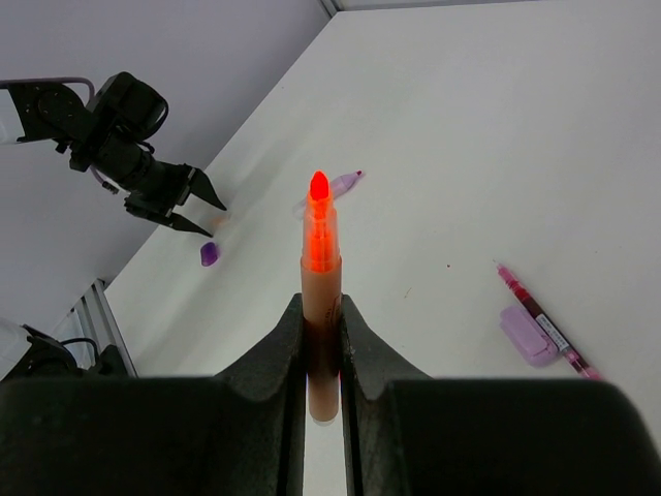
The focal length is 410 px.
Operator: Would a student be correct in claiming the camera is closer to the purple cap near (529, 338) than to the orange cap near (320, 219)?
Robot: no
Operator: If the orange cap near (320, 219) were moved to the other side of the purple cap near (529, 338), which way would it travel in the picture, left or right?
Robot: right
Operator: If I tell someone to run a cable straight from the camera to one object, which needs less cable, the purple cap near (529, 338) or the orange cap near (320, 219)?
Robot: the orange cap
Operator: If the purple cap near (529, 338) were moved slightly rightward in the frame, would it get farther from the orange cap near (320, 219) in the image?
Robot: yes
